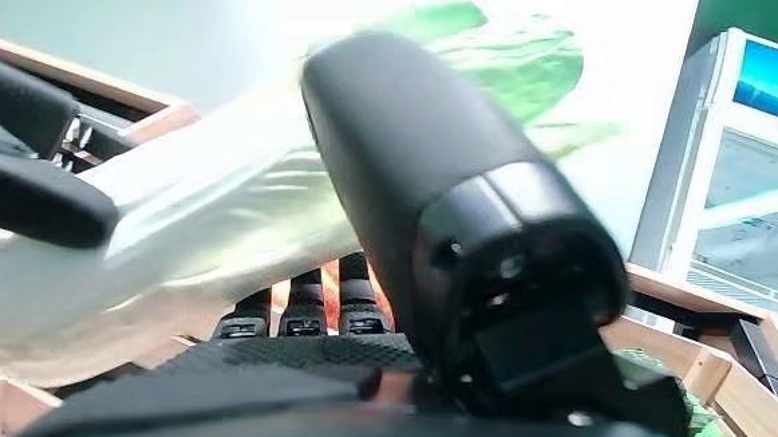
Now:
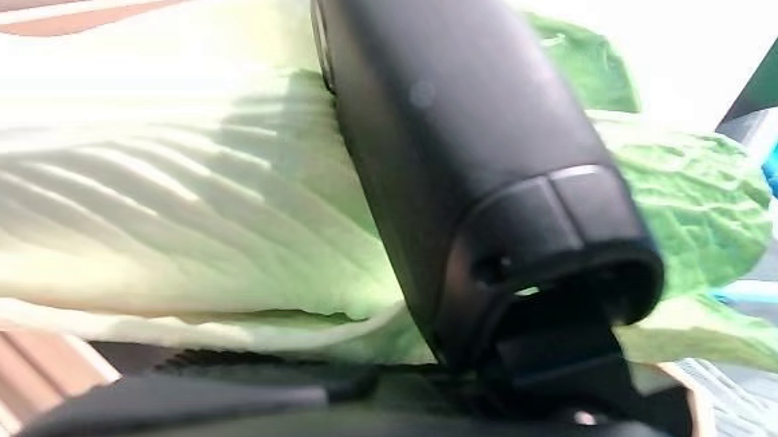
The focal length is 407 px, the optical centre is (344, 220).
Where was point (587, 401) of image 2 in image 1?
on the gripper
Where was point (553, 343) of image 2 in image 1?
on the gripper
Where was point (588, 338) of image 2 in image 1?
on the gripper
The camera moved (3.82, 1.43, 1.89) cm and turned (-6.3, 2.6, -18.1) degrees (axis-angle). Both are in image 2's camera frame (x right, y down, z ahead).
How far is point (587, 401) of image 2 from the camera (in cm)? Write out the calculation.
Match in image 1: it moves with the camera, so can't triangulate
Depth ≈ 5.4 cm
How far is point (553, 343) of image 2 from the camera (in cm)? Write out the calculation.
Match in image 1: it moves with the camera, so can't triangulate
Depth ≈ 5.6 cm
